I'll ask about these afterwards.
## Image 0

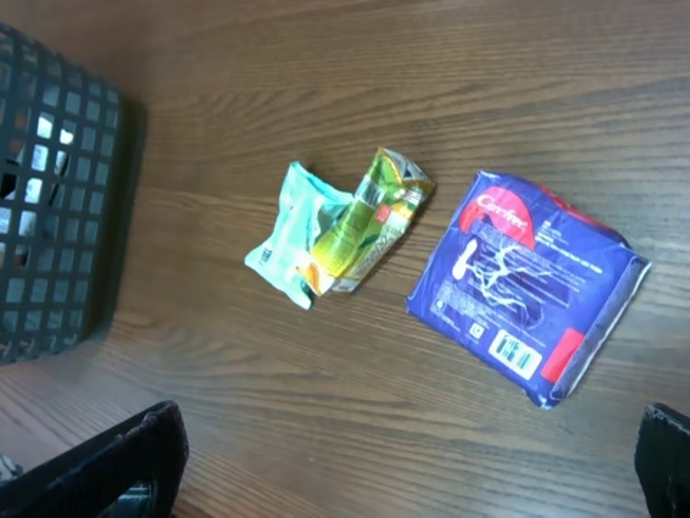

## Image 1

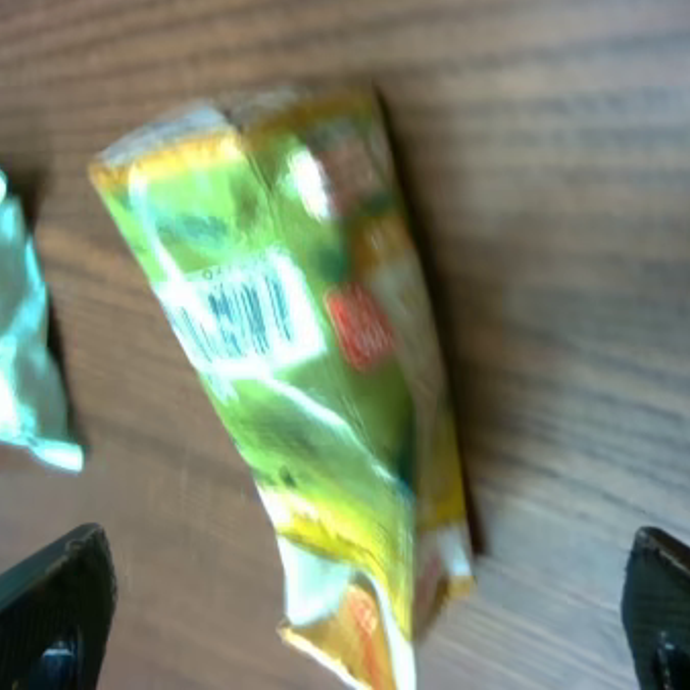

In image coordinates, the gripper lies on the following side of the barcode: right.
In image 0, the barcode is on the right.
